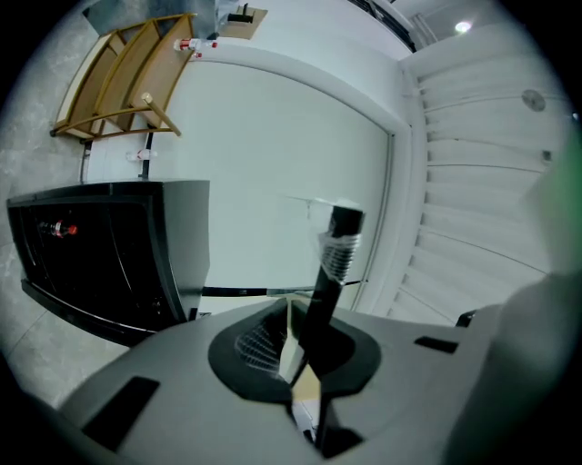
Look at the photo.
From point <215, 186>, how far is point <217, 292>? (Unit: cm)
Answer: approx 82.3cm
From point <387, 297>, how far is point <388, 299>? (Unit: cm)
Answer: approx 3.6cm
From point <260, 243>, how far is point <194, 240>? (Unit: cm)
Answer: approx 64.6cm
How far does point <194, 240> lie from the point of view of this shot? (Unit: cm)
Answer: The camera is 35.7cm from point <194, 240>.
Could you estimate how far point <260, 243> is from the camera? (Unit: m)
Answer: Approximately 0.998m.
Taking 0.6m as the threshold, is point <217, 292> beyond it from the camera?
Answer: Yes.
